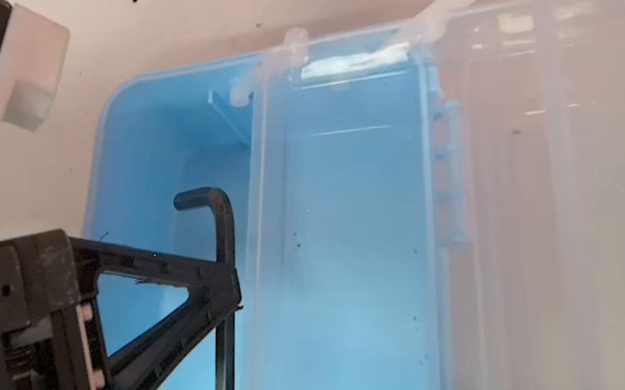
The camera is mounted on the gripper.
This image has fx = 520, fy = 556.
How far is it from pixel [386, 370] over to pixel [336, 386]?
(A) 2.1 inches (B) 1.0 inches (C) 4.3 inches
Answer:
(B) 1.0 inches
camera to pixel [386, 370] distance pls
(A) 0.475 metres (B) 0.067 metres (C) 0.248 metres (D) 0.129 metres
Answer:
(C) 0.248 metres
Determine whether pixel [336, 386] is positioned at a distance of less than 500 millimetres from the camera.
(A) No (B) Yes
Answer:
(B) Yes
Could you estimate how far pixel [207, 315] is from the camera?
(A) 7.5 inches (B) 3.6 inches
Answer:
(A) 7.5 inches
